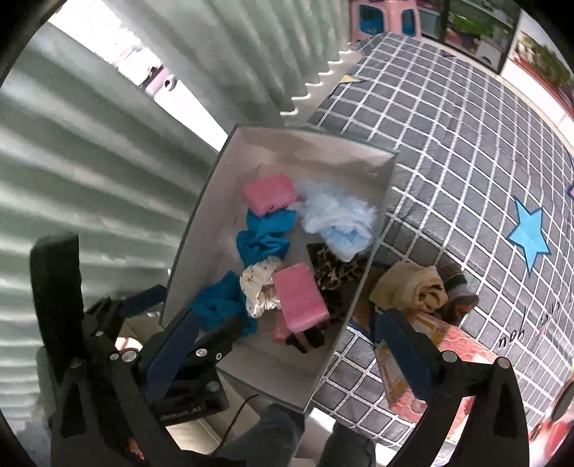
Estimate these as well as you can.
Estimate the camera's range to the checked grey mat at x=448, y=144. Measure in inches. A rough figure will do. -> 10
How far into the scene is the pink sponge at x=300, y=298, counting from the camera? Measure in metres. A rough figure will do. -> 0.22
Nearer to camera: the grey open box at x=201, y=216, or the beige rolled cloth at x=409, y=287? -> beige rolled cloth
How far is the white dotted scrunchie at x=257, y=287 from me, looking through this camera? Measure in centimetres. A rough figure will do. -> 25
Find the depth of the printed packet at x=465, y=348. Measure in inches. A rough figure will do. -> 4
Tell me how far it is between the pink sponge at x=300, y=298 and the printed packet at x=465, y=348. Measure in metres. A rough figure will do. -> 0.16
